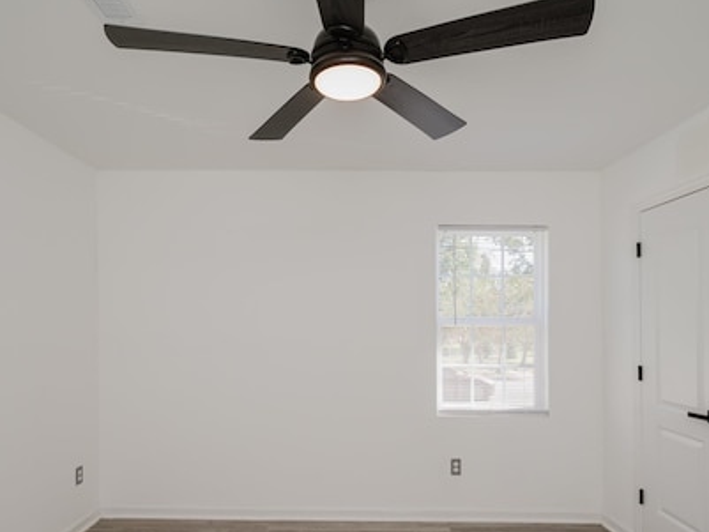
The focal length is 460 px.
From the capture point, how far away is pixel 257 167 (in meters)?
3.42

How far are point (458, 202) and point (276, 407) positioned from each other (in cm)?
204

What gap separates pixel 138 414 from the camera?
3295 mm

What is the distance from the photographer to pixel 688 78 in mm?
2241

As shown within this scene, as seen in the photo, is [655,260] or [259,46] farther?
[655,260]

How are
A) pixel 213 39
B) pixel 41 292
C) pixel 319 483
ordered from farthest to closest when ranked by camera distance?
pixel 319 483 > pixel 41 292 > pixel 213 39

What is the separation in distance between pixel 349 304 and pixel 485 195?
1.30 meters

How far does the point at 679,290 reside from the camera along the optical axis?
8.73 feet

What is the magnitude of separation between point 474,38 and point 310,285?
229 cm

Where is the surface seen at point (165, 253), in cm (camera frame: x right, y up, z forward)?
(-142, 8, 344)

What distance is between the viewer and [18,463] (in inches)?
97.0

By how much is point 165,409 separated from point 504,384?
100 inches

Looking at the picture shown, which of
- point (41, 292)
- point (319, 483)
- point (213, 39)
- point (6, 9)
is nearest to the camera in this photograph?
point (213, 39)

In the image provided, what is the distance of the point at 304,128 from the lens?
108 inches

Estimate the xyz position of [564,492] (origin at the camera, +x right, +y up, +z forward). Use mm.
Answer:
(1526, -1659, 3290)

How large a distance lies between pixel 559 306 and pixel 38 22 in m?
3.38

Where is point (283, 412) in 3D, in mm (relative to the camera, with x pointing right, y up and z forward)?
(-530, -1096, 3328)

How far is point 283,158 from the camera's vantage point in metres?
3.23

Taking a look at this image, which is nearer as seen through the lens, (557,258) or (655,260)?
(655,260)

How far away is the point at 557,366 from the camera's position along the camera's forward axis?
3.41m

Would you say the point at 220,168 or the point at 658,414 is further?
the point at 220,168

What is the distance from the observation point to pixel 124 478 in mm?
3238

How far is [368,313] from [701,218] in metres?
2.03
